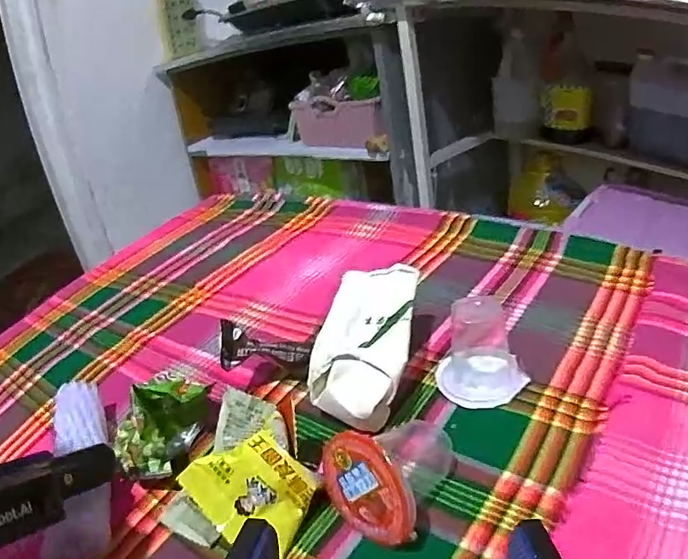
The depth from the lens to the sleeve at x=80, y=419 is 24.6cm.
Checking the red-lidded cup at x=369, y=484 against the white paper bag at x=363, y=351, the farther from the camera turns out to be the white paper bag.
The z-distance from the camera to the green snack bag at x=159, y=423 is 22.4cm.
